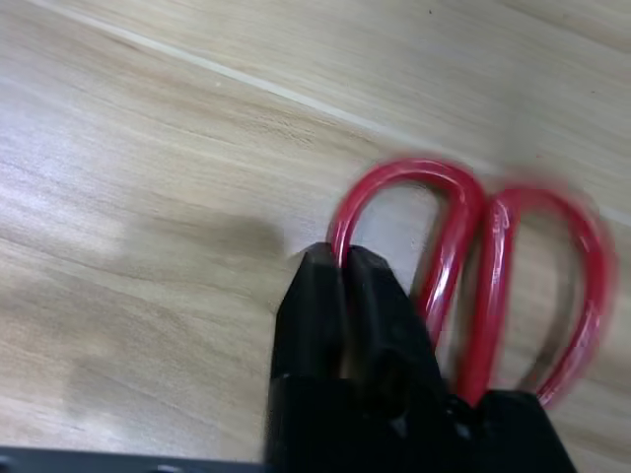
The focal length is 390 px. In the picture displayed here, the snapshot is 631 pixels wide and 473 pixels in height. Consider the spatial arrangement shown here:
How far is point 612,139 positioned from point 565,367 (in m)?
0.073

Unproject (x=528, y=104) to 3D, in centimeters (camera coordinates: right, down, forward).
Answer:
(6.9, -4.3, 12.4)

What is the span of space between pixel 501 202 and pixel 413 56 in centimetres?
5.5

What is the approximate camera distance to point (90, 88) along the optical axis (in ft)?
0.401

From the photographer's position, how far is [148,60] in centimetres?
12.4

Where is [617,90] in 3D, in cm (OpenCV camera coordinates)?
(9.9, -4.8, 12.5)

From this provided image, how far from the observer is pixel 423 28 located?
0.127 m

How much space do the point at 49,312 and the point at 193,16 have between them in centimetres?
10.2

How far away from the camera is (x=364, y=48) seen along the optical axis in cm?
12.6

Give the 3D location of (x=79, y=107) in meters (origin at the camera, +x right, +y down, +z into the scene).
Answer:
(-0.073, -0.041, 0.121)

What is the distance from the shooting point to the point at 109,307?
113 millimetres

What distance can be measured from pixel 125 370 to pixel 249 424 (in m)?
0.039

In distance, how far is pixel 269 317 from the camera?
0.114 metres

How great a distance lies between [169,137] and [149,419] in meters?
0.083

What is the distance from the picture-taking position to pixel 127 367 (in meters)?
0.111

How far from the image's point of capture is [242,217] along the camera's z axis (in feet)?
0.386

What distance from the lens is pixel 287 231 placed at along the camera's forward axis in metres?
0.117

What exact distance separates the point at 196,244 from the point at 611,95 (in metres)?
0.140
